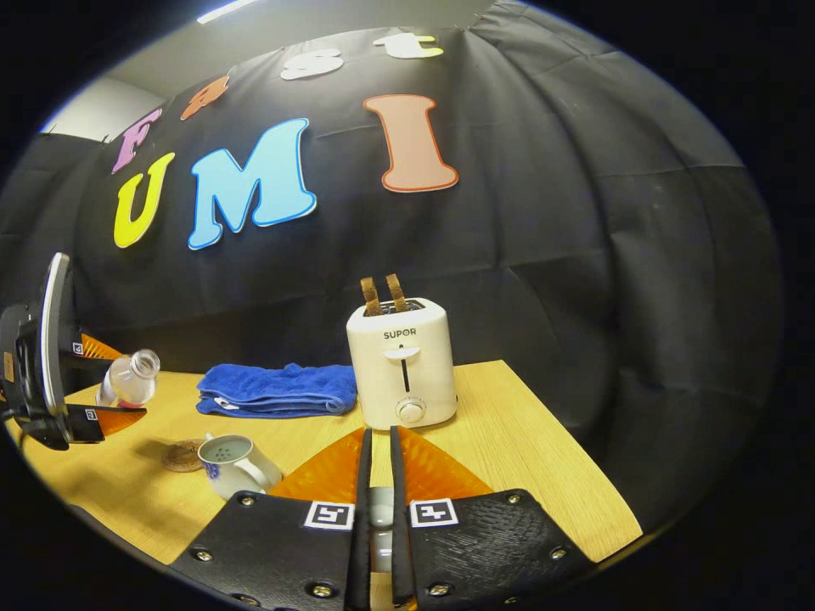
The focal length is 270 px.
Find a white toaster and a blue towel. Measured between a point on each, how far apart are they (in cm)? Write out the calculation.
White toaster: pixel (400, 342), depth ≈ 28.8 cm
Blue towel: pixel (298, 391), depth ≈ 40.5 cm
Difference in the image plane ≈ 18.6 cm
Depth difference = 40.5 - 28.8 = 11.7 cm
Distance = √(difference in the image plane² + depth difference²) = √(18.6² + 11.7²) = 22.0 cm
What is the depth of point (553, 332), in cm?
45.5
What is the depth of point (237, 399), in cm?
40.1
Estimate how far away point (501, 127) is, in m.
0.421
